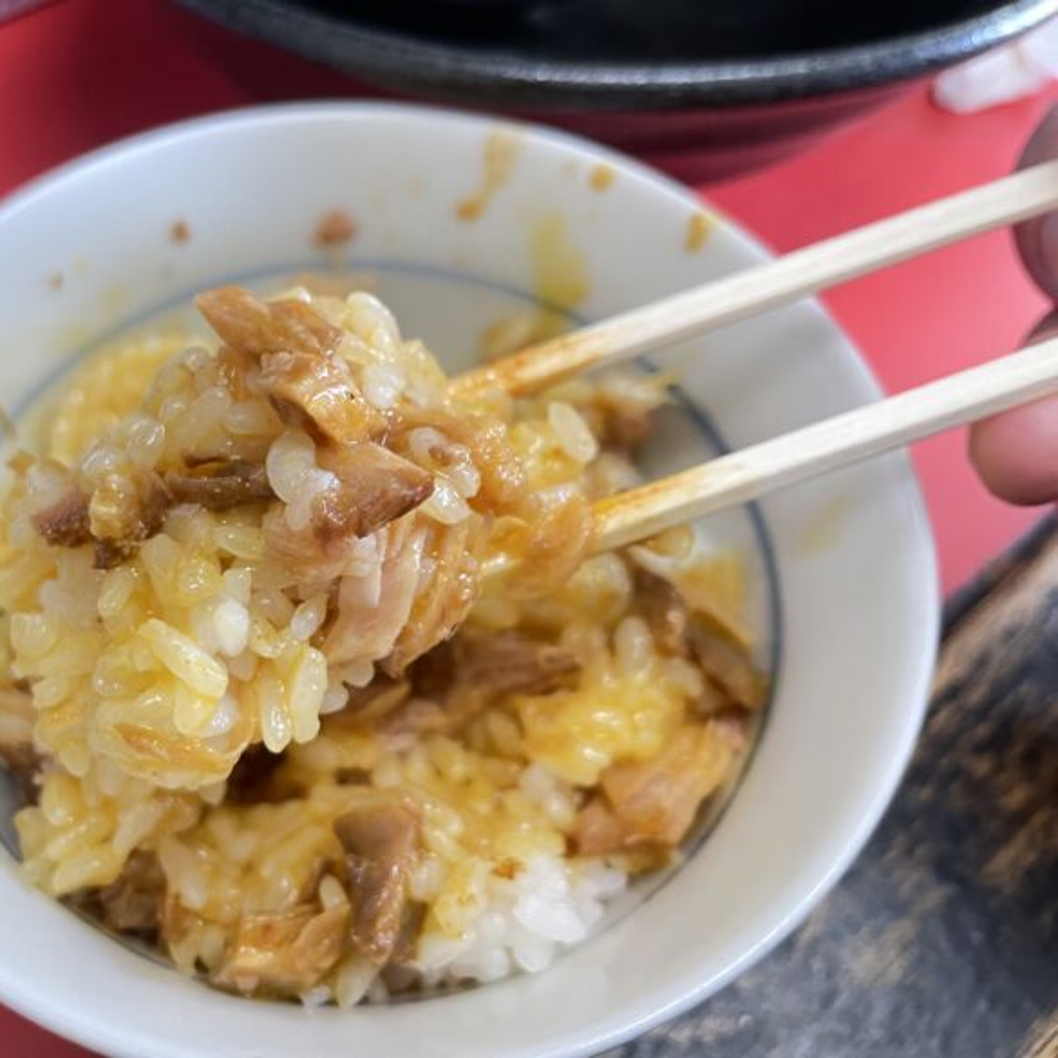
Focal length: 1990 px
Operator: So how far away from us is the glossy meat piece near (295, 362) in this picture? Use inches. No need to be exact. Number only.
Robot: 6
